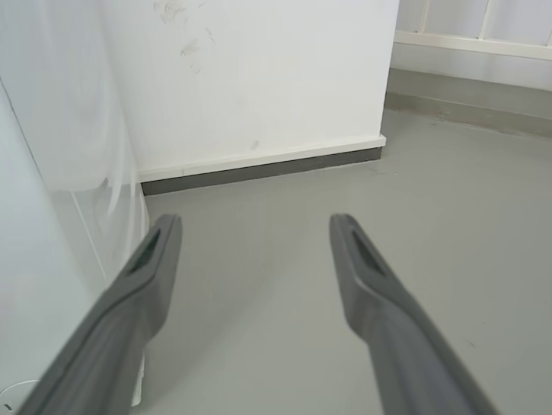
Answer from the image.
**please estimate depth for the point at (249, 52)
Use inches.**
34.0

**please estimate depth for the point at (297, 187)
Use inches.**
40.5

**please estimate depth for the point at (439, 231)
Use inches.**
34.2

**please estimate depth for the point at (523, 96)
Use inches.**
52.4

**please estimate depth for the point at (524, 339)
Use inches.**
25.4

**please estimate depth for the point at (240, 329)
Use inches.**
26.3

